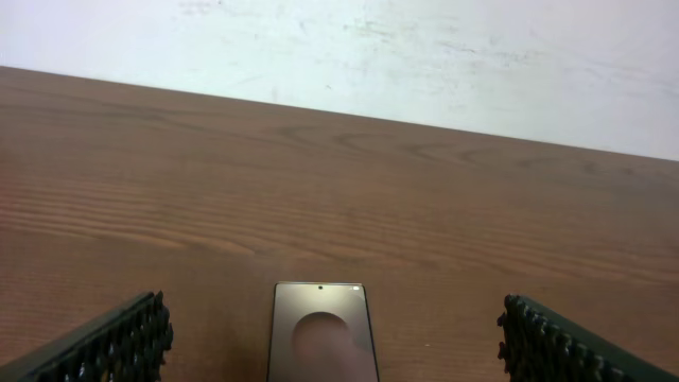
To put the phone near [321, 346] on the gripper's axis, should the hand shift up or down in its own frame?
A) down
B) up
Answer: A) down
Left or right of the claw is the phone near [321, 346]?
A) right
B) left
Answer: B) left
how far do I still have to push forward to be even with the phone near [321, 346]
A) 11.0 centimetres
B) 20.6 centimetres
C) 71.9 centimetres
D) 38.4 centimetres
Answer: A) 11.0 centimetres
